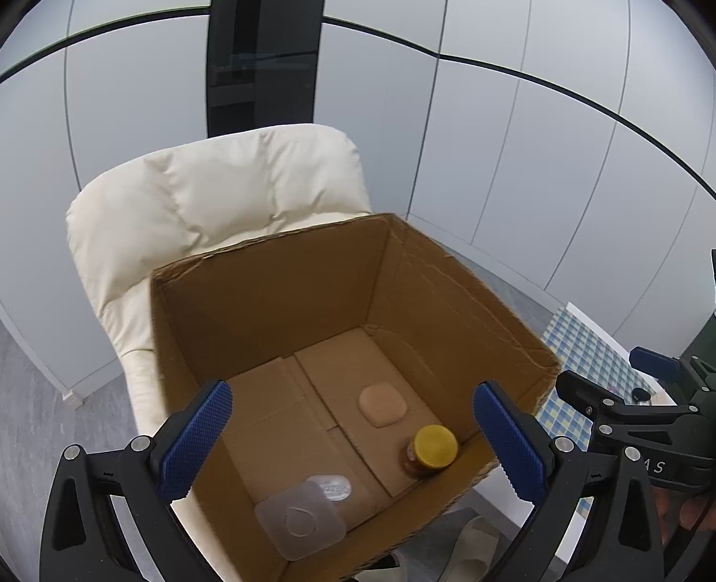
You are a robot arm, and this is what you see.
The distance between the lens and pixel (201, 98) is 53.7 centimeters.
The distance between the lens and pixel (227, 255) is 25.8 centimeters.
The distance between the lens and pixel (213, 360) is 32.9 centimeters.
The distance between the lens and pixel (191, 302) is 25.9 centimeters.
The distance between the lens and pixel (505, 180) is 117.2 centimeters.
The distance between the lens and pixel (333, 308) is 41.2 centimeters.
